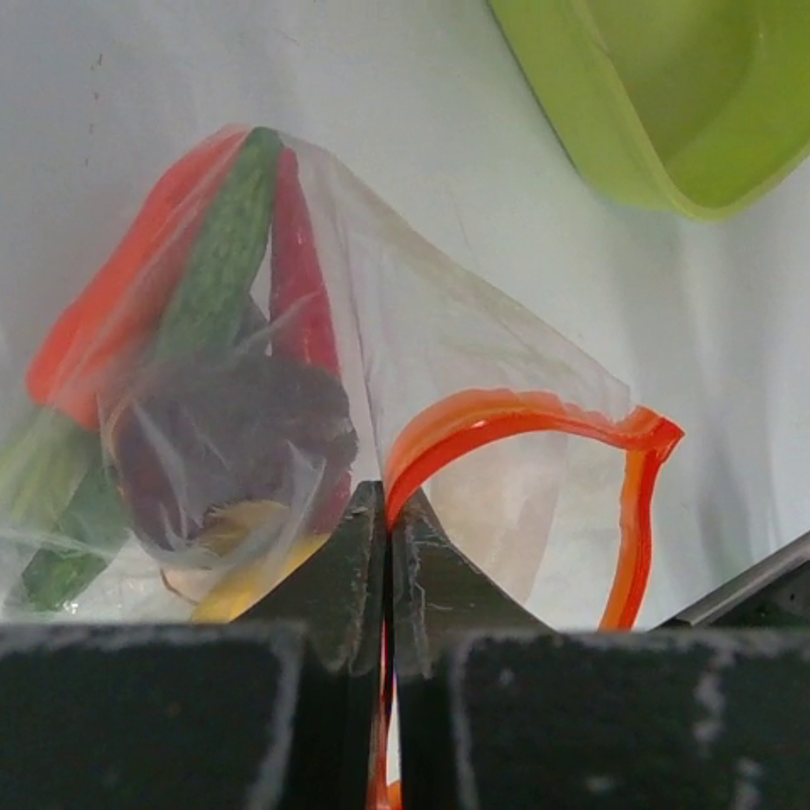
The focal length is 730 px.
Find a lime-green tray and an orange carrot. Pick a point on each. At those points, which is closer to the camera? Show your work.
Lime-green tray: at (696, 91), depth ≈ 52.8 cm
Orange carrot: at (103, 324), depth ≈ 33.0 cm
Compare the depths: 33.0 < 52.8
Closer: orange carrot
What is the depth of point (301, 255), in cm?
37.7
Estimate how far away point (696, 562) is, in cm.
56.6
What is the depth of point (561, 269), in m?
0.473
